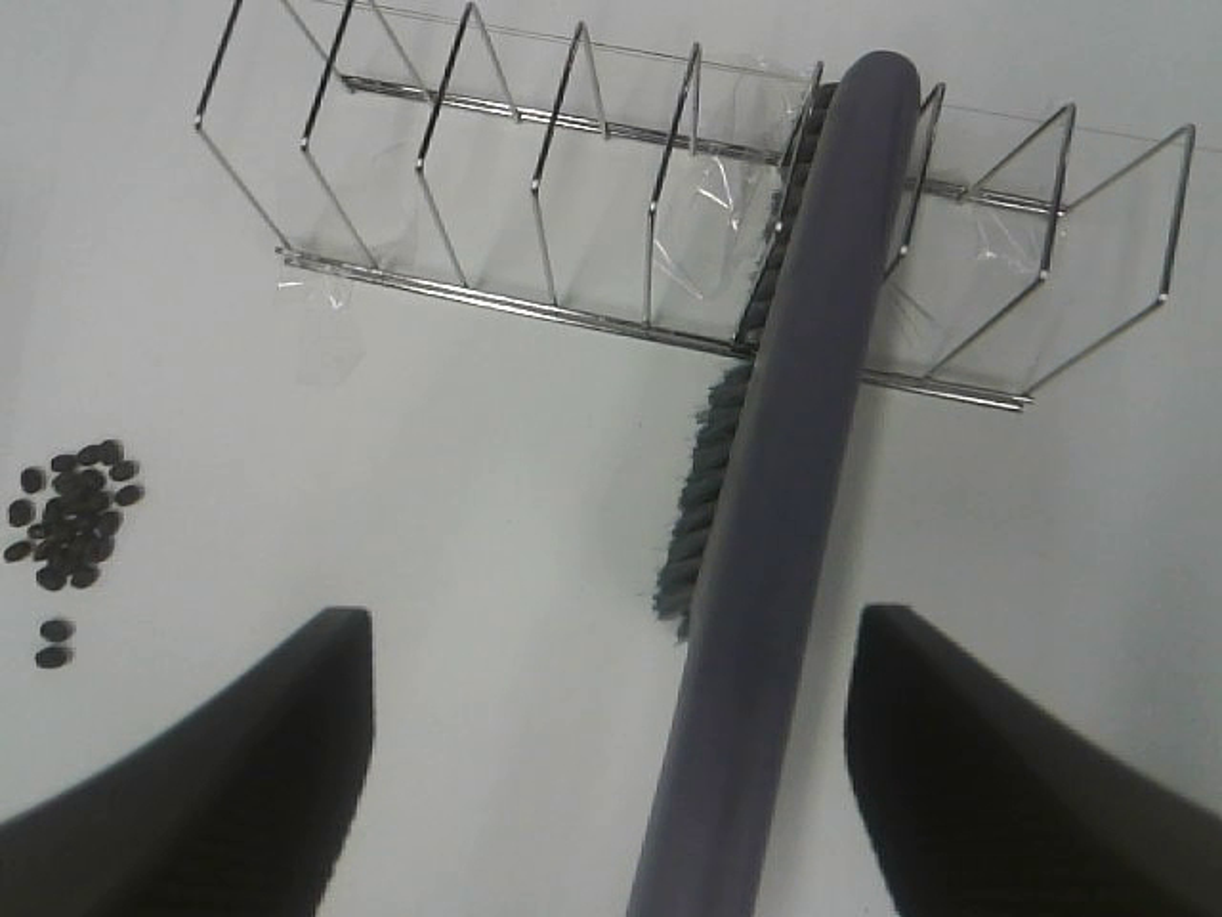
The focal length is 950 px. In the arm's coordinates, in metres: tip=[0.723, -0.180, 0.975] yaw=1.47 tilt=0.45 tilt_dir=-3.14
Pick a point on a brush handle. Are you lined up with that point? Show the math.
Brush handle: pixel (785, 480)
Spot straight below the gripper: (629, 561)
Error right in the image ~ 0.044 m
Error up in the image ~ 0.029 m
Image right, in the arm's axes = (cos(yaw), sin(yaw)) = (cos(1.47), sin(1.47)) = (0.101, 0.995)
Image up, in the arm's axes = (-sin(yaw), cos(yaw)) = (-0.995, 0.101)
Move = error right * image right + error up * image up = 0.044 * (0.101, 0.995) + 0.029 * (-0.995, 0.101) = (-0.024, 0.047) m
New position = tip + move = (0.723, -0.180) + (-0.024, 0.047) = (0.699, -0.133) m
Distance to move = sqrt((-0.024)**2 + 0.047**2) = 0.053 m
Lined up (within 0.02 m)? 0.053 >= 0.02, so no
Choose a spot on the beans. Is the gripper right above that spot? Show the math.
Beans: pixel (75, 518)
Spot straight below the gripper: (629, 561)
Error right in the image ~ -0.217 m
Error up in the image ~ 0.016 m
Image right, in the arm's axes = (cos(yaw), sin(yaw)) = (cos(1.47), sin(1.47)) = (0.101, 0.995)
Image up, in the arm's axes = (-sin(yaw), cos(yaw)) = (-0.995, 0.101)
Move = error right * image right + error up * image up = -0.217 * (0.101, 0.995) + 0.016 * (-0.995, 0.101) = (-0.038, -0.214) m
New position = tip + move = (0.723, -0.180) + (-0.038, -0.214) = (0.685, -0.394) m
Distance to move = sqrt((-0.038)**2 + (-0.214)**2) = 0.217 m
Lined up (within 0.02 m)? 0.217 >= 0.02, so no
